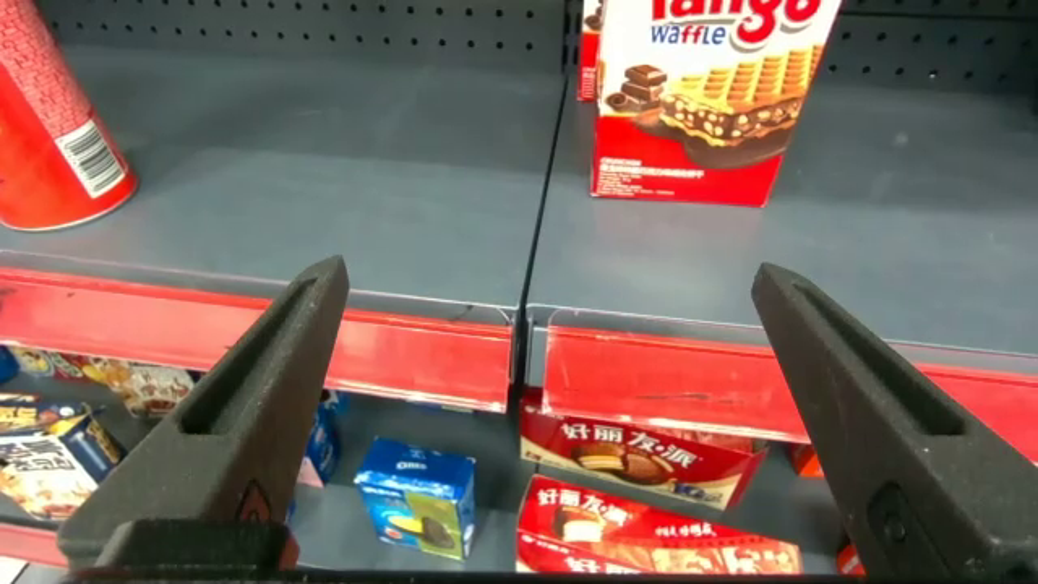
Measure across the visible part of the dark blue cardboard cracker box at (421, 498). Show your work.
Real size ≈ 11.7 cm
Opposite edges: (356, 484), (474, 511)
Size in pixels = sqrt((474 - 356)^2 + (511 - 484)^2) = 121 px
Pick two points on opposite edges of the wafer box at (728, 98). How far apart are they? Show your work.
Real size ≈ 10.3 cm
Opposite edges: (601, 92), (804, 103)
Size in pixels = sqrt((804 - 601)^2 + (103 - 92)^2) = 203 px
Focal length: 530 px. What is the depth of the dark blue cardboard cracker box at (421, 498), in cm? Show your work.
Depth = focal length * real size / size in pixels = 530 * 11.7 / 121 = 51.2 cm
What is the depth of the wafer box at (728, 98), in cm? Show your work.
Depth = focal length * real size / size in pixels = 530 * 10.3 / 203 = 26.9 cm
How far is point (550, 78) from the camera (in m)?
0.45
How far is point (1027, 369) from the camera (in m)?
0.22
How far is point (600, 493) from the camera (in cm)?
50.2
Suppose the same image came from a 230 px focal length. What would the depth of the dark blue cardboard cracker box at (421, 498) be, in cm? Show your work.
Depth = focal length * real size / size in pixels = 230 * 11.7 / 121 = 22.2 cm
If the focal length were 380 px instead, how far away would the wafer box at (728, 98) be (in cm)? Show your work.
Depth = focal length * real size / size in pixels = 380 * 10.3 / 203 = 19.3 cm
